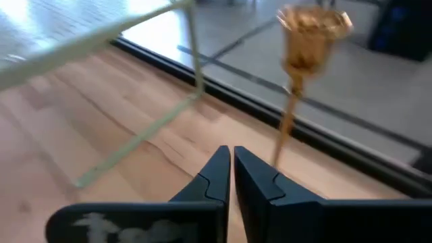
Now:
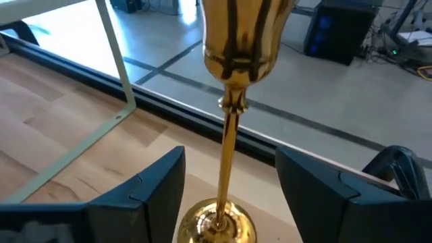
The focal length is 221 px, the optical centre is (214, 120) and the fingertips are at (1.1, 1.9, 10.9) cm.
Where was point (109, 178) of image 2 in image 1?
[186, 145]
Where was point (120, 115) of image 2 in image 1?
[191, 96]
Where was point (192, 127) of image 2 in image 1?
[248, 111]
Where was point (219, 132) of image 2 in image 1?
[272, 117]
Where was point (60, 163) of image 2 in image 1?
[150, 129]
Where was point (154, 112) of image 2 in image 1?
[217, 96]
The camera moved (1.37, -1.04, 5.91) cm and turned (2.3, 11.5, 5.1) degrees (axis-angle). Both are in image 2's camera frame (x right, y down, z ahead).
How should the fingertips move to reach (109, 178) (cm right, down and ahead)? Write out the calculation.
In image 1: (186, 145)
Lens distortion: small
With the camera's turn undone = (186, 145) rotated by (-2.3, -11.5, -5.1) degrees = (142, 160)
Parallax in x = 142 - 109 = 33 px
Pixels from centre = 142 - 214 = -72 px
Depth = (focal length × move right - pixels from centre × move ahead) / parallax = (221 × 1.37 - (-72) × 5.91) / 33 = (302.77 - (-425.52)) / 33 = 728.29 / 33 = 22.1 cm
Right of the camera ≈ -10.7 cm
Down from the camera ≈ 5.9 cm
Offset = (right, down, depth) - fingertips = (-10.7, 5.9, 22.1) - (1.1, 1.9, 10.9) = (-11.8, 4.0, 11.2) cm
Between the fingers? no
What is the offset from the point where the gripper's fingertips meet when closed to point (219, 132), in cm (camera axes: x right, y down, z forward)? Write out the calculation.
In image 1: (272, 117)
Lens distortion: small
With the camera's turn undone = (272, 117) rotated by (-2.3, -11.5, -5.1) degrees = (226, 123)
Parallax in y = 123 - 132 = -9 px, too small to triangulate
Depth by eye ≈ 26.0 cm
Right of the camera = (x - centre x) × depth / focal length = (219 - 214) × 26.0 / 221 = 0.6 cm
Down from the camera = (y - centre y) × depth / focal length = (132 - 120) × 26.0 / 221 = 1.4 cm
Offset = (right, down, depth) - fingertips = (0.6, 1.4, 26.0) - (1.1, 1.9, 10.9) = (-0.5, -0.5, 15.1) cm
Between the fingers? no
